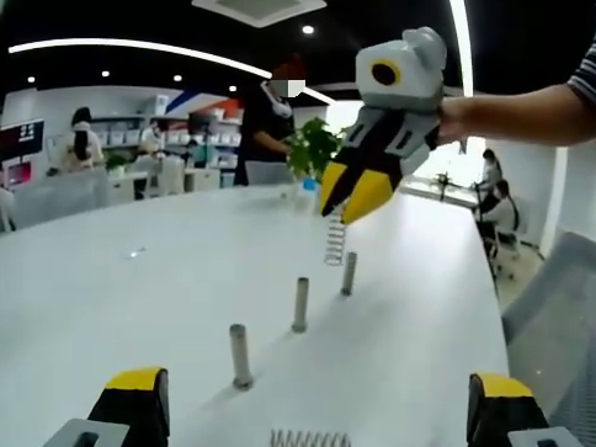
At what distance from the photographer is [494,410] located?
0.05 metres

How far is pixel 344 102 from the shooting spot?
211.12 inches

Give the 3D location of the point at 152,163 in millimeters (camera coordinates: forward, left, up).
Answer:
(2531, 1625, 706)

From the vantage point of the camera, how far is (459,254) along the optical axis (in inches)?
21.16

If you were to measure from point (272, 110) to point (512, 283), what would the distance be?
2978mm

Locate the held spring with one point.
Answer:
(335, 240)

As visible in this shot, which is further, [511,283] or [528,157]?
[528,157]

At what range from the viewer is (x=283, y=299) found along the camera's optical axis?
312 mm

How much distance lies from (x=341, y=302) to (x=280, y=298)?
0.255 ft

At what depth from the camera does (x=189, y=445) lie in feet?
0.37

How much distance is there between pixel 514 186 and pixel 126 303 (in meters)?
5.26

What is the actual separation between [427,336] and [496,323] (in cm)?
12.6

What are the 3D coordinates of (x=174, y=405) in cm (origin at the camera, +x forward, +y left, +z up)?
(14.3, 9.7, -13.0)

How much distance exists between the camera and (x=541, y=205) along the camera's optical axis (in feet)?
10.24

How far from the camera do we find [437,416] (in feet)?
0.45

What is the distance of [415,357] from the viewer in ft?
0.69

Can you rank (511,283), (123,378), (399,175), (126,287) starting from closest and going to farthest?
(123,378) → (399,175) → (126,287) → (511,283)

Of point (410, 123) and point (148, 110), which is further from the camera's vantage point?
point (148, 110)
